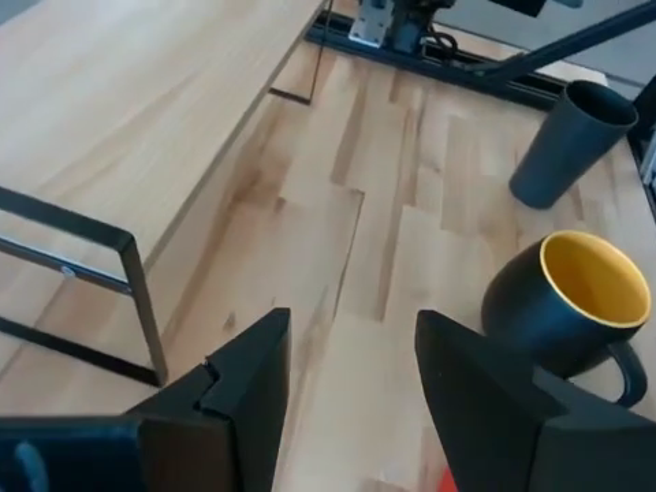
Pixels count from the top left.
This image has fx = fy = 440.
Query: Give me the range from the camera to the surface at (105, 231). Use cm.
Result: 19.3 cm.
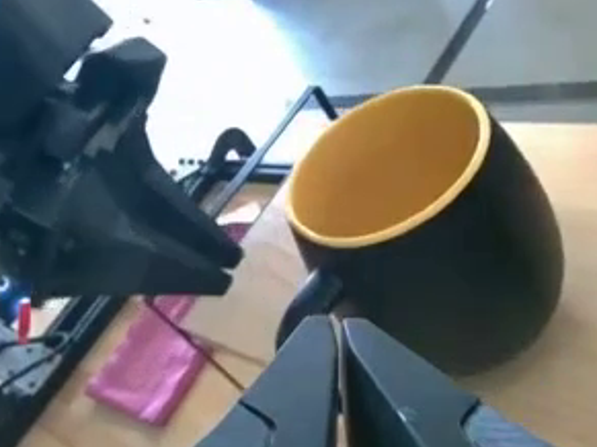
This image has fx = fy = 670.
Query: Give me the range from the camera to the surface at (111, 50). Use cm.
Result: 30.8 cm.
